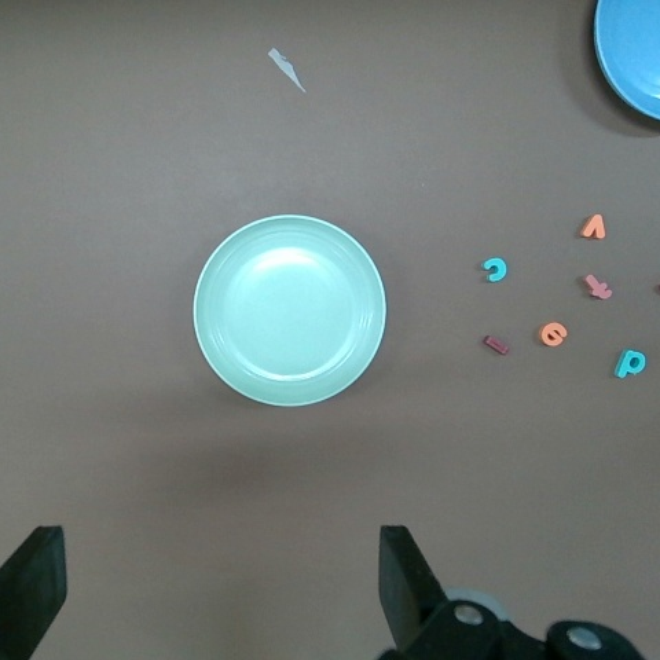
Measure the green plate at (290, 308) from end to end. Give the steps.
True span ≈ 19.7 cm
Opposite edges: (194, 310), (385, 310)
Apparent span = 385 - 194 = 191 px
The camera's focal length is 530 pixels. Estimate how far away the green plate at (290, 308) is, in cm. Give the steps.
Depth = focal length * true span / apparent span = 530 * 19.7 / 191 = 54.7 cm
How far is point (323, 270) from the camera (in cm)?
55.9
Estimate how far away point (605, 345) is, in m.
0.577
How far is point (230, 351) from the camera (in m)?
0.566
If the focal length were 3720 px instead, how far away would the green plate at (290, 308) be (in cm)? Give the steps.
Depth = focal length * true span / apparent span = 3720 * 19.7 / 191 = 383.7 cm
